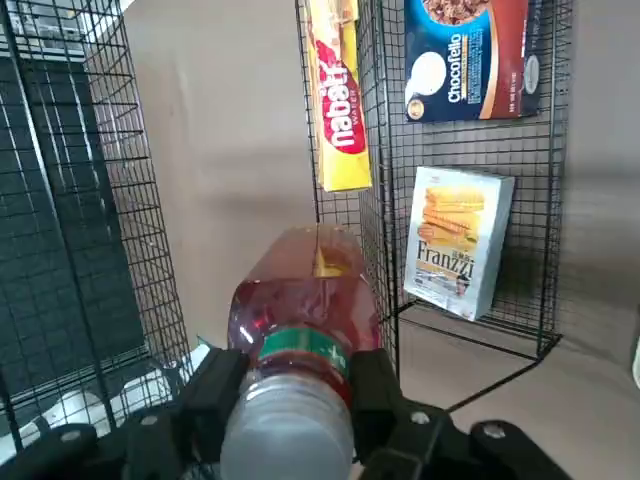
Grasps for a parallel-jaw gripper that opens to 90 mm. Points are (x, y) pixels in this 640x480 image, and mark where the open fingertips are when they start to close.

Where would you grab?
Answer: [[534, 293], [569, 312]]

